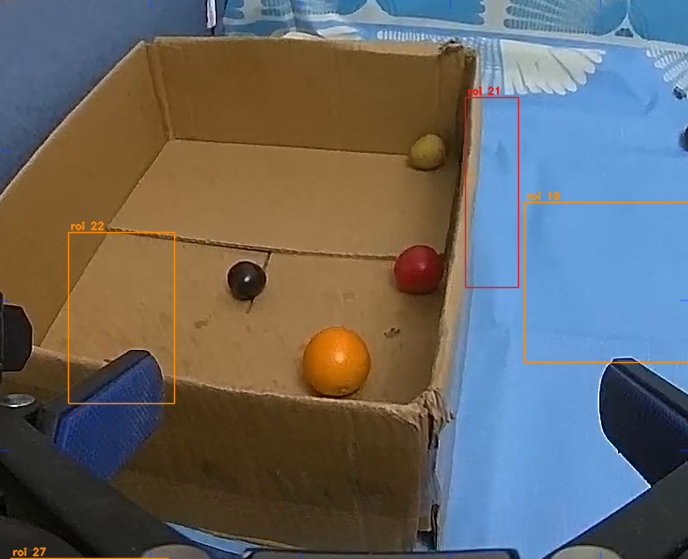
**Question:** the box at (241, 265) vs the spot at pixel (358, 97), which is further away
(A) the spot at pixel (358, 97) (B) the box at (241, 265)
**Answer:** A

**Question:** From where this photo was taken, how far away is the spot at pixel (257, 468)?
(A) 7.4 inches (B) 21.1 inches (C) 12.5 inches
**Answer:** C

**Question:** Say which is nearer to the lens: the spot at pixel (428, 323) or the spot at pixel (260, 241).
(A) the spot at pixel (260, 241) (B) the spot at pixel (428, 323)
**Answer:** B

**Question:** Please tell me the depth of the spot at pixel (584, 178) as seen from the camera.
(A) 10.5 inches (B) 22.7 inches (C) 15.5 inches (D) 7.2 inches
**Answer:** B

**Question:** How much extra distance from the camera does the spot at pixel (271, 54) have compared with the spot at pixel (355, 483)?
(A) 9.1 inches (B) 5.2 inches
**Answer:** A

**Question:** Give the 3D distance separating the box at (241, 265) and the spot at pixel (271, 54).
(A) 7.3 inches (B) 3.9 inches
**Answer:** A

